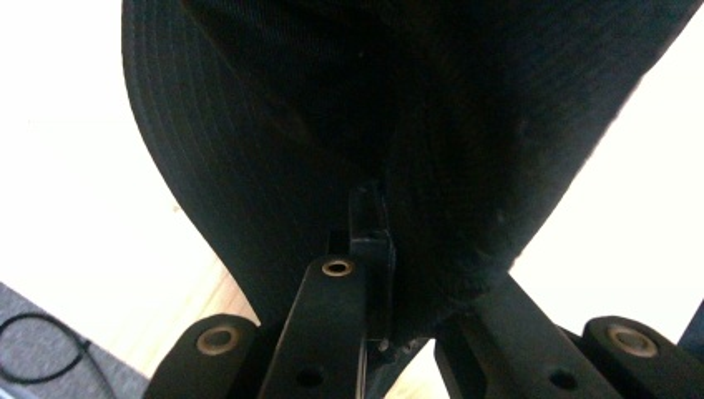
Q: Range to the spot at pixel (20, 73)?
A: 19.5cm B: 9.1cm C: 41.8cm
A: A
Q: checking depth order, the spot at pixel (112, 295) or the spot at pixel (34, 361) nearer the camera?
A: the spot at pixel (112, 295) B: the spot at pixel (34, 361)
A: A
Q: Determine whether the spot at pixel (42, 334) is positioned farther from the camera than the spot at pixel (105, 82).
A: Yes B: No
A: A
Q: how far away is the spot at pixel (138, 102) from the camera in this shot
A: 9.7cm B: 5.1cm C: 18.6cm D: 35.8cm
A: C
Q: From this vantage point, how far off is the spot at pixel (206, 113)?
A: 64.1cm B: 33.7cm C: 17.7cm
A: C
